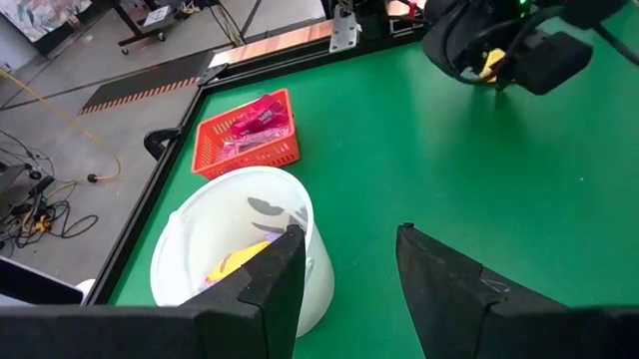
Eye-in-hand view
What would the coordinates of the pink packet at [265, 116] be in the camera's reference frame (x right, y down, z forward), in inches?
-3.4, -3.9, 19.0

